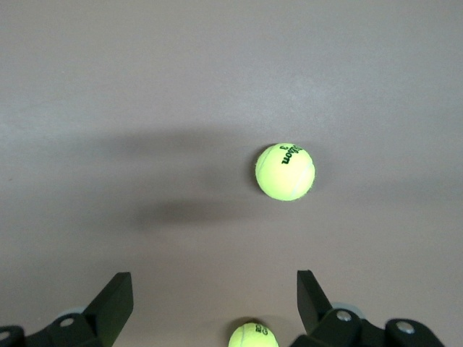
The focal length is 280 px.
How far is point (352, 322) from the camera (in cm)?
10.0
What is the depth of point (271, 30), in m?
0.331
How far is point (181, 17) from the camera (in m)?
0.329
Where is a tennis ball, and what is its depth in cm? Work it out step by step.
Position in the image: (285, 169)
Endpoints: (255, 172), (315, 172)
Span in the image = 315 - 255 = 60 px
True span: about 6.7 cm
Distance = focal length * true span / span in the image = 280 * 6.7 / 60 = 31.3 cm
